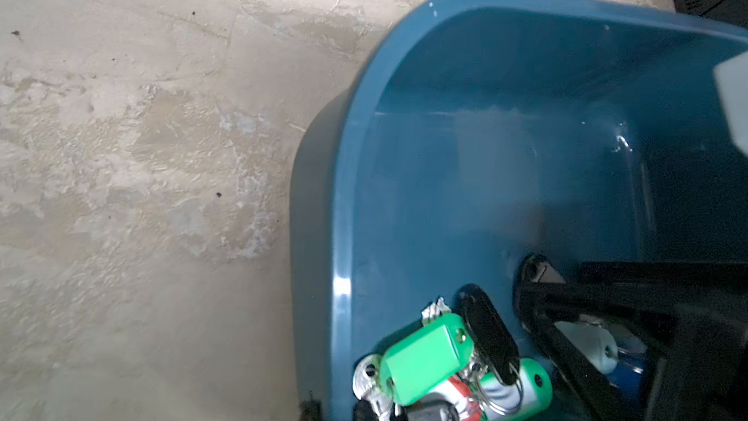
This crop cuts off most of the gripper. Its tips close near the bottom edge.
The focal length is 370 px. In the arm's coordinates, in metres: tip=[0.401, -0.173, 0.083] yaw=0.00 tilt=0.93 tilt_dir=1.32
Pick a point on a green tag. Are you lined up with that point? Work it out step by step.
Green tag: pixel (429, 355)
Spot straight below the gripper: (293, 407)
Offset right in the picture ≈ 0.054 m
Offset up in the picture ≈ 0.018 m
Picture right, in the arm's axes = (cos(yaw), sin(yaw)) = (cos(0.00), sin(0.00)) = (1.000, 0.000)
Picture up, in the arm's axes = (-sin(yaw), cos(yaw)) = (0.000, 1.000)
Move = offset right · picture right + offset up · picture up = 0.054 · (1.000, 0.000) + 0.018 · (0.000, 1.000) = (0.054, 0.018) m
Goal = tip + move = (0.401, -0.173) + (0.054, 0.018) = (0.455, -0.155) m
Distance to move = √(0.054² + 0.018²) = 0.057 m
Lined up (within 0.02 m)? 0.057 ≥ 0.02, so no
